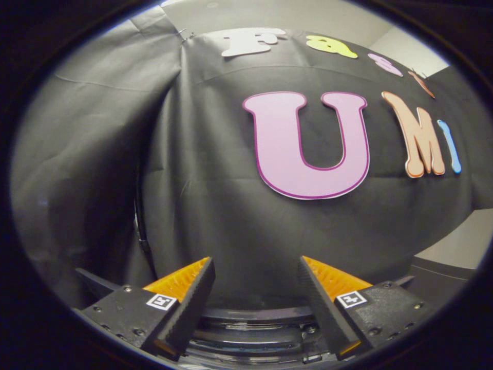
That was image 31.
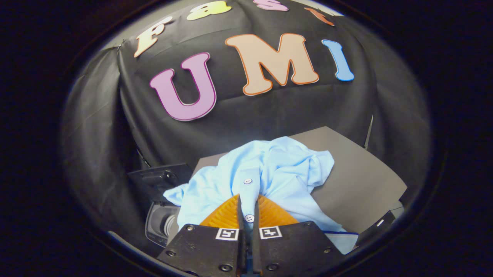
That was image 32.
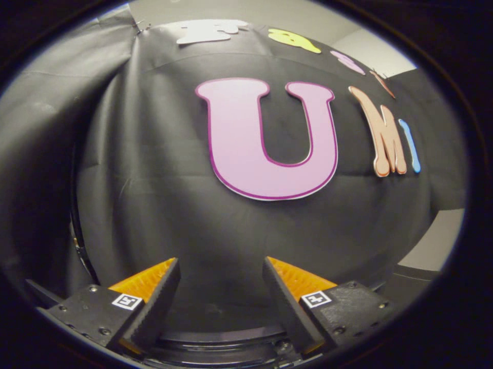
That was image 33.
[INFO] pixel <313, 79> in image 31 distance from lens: 34.8cm
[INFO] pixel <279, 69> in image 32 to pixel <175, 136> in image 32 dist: 57.1cm
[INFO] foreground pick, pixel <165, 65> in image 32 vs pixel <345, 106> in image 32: pixel <165, 65> in image 32
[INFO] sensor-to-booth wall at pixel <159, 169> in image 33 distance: 31.1cm
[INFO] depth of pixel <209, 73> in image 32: 39.0cm
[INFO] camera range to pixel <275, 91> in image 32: 45.2cm
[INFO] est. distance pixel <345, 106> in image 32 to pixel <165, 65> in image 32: 91.0cm
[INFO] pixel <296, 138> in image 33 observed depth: 34.5cm
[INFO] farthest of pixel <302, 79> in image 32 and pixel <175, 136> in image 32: pixel <175, 136> in image 32
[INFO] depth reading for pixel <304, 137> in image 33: 34.6cm
